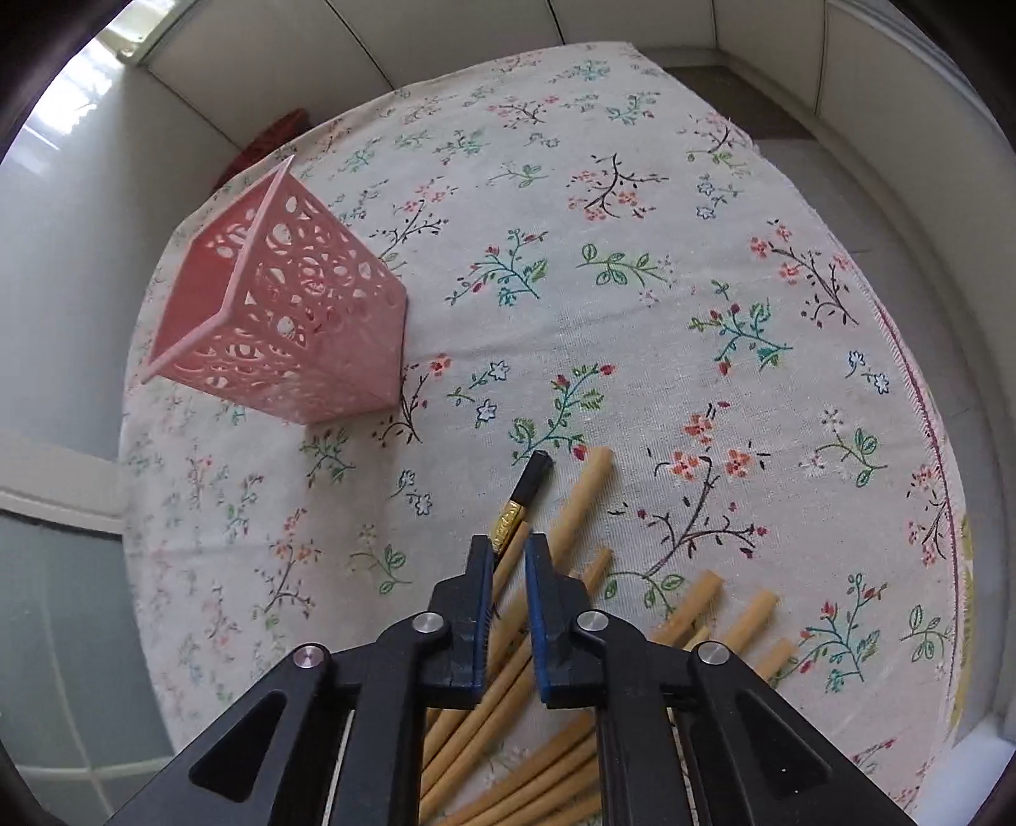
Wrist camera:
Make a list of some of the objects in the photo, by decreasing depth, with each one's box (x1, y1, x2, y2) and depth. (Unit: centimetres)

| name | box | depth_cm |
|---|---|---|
| floral tablecloth | [121, 43, 972, 806] | 15.9 |
| wooden stick | [426, 520, 531, 729] | 13.7 |
| wooden stick | [422, 447, 613, 767] | 13.3 |
| wooden stick | [420, 547, 613, 799] | 12.7 |
| wooden stick | [651, 570, 724, 646] | 11.3 |
| wooden stick | [438, 711, 595, 826] | 11.3 |
| wooden stick | [720, 590, 780, 653] | 10.4 |
| pink plastic basket | [142, 158, 407, 423] | 10.3 |
| wooden stick | [754, 638, 798, 681] | 9.7 |

